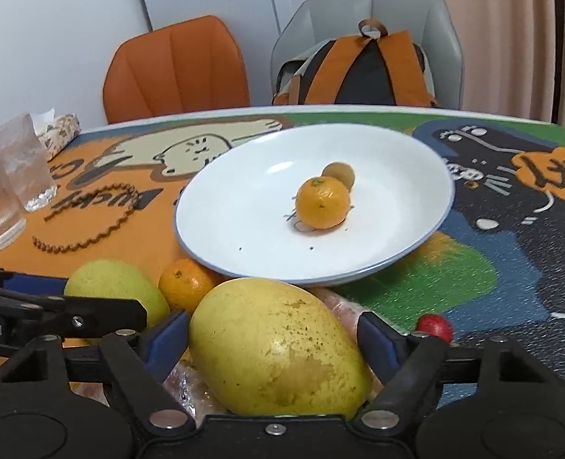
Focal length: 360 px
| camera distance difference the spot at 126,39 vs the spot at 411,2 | 387 millimetres |
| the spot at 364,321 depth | 121 millimetres |
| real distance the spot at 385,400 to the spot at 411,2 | 874 millimetres |
